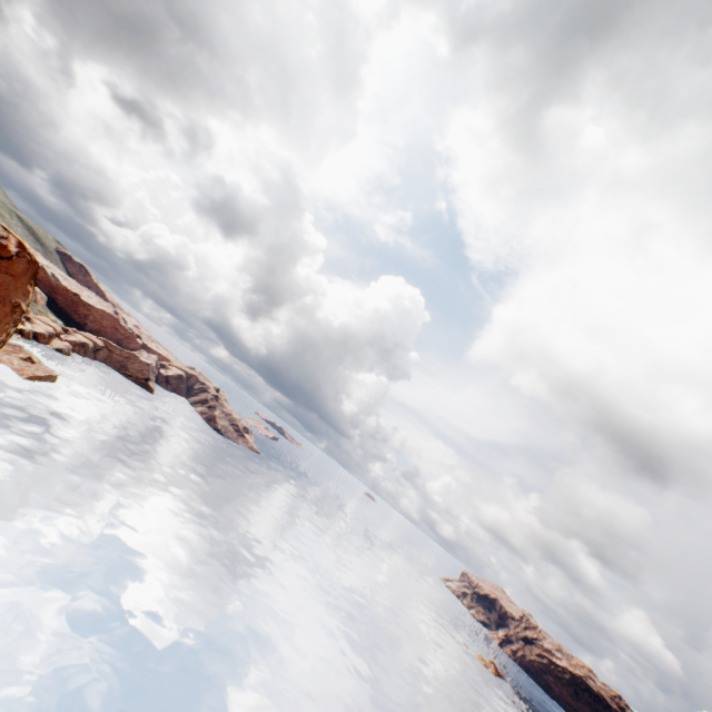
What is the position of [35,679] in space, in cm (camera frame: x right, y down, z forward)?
(-2088, 2102, 2316)

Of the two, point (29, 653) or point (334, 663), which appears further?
point (334, 663)

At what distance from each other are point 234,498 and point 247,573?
27.7 meters

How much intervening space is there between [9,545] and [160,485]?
30712 mm

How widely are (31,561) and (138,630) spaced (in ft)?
36.0

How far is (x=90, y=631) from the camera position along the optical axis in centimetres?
2867

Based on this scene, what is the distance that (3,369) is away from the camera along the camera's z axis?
58.7 metres

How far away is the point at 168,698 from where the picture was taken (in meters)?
28.2

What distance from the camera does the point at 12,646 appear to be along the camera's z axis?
23938 millimetres

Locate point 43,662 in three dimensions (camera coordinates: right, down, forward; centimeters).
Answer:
(-2137, 2099, 2438)

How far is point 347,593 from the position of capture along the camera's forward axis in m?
75.7

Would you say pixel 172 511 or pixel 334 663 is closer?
pixel 334 663

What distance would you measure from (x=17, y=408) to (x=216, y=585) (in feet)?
124

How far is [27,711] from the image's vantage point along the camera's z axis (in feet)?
70.3

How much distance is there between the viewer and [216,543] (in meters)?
55.9

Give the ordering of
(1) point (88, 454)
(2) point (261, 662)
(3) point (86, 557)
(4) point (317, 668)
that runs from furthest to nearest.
(1) point (88, 454)
(4) point (317, 668)
(2) point (261, 662)
(3) point (86, 557)

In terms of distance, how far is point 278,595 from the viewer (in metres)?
54.7

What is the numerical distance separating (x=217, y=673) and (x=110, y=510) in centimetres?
2353

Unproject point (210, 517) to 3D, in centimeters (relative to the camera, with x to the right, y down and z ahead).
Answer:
(-2555, 2849, 6266)

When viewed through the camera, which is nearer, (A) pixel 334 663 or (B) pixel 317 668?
(B) pixel 317 668

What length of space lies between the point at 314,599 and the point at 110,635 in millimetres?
40096

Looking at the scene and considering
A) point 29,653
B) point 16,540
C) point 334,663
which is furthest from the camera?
point 334,663

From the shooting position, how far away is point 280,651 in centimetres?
4300
